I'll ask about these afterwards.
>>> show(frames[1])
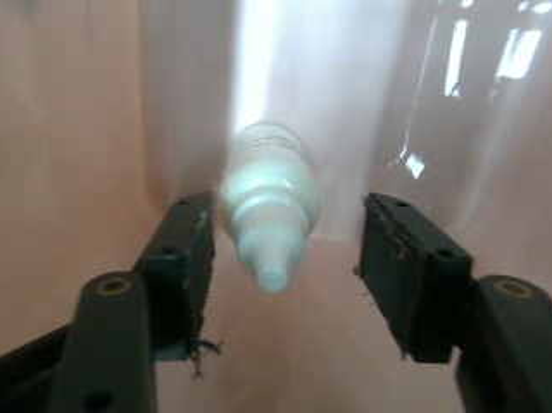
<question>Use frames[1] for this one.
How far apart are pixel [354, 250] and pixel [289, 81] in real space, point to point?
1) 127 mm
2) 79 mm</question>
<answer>2</answer>
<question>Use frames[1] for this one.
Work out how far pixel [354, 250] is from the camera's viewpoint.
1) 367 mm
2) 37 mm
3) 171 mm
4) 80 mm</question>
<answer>3</answer>
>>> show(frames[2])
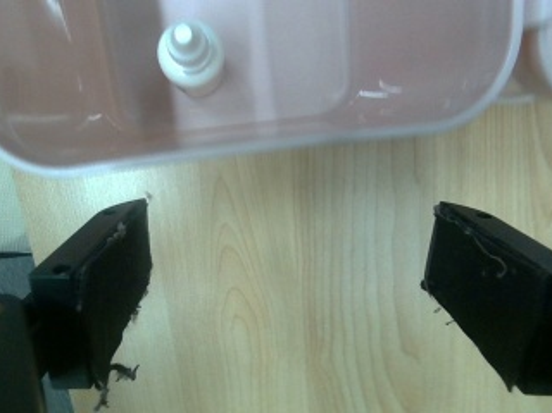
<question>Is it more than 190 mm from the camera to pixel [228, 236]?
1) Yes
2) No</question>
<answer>1</answer>
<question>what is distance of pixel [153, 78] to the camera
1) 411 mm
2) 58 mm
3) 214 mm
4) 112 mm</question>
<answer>3</answer>
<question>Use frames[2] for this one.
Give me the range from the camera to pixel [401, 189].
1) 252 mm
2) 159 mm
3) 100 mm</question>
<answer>1</answer>
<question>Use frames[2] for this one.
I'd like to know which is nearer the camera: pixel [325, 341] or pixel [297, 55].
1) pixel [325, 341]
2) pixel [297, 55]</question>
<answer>2</answer>
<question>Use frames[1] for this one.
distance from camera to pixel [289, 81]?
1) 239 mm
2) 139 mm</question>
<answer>2</answer>
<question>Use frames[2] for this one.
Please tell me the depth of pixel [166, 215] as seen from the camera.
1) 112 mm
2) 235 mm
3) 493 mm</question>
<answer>2</answer>
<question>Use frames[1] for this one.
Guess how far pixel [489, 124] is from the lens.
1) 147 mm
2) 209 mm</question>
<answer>1</answer>
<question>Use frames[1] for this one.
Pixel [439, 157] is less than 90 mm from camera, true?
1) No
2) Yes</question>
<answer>1</answer>
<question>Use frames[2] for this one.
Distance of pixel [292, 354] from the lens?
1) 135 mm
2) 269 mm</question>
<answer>2</answer>
